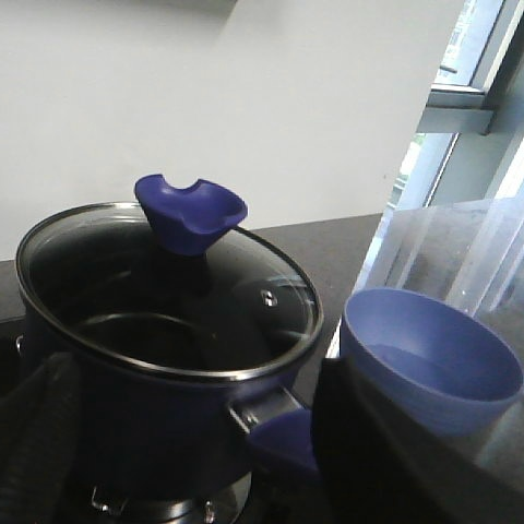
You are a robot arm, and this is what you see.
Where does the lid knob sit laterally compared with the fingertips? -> Left 0.3 cm.
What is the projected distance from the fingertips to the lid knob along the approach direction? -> 15.9 cm.
